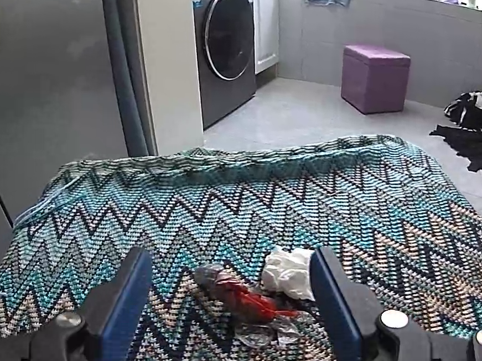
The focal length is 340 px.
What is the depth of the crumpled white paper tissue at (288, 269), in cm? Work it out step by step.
Real size ≈ 4.1 cm
Edge pixels: (287, 296), (289, 251)
Apparent size = √((289 − 287)² + (296 − 251)²) = 45 px
Distance = focal length × real size ÷ apparent size = 340 × 4.1 ÷ 45 = 31.0 cm
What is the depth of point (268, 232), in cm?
37.4
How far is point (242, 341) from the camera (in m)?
0.257
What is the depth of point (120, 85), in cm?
110.3
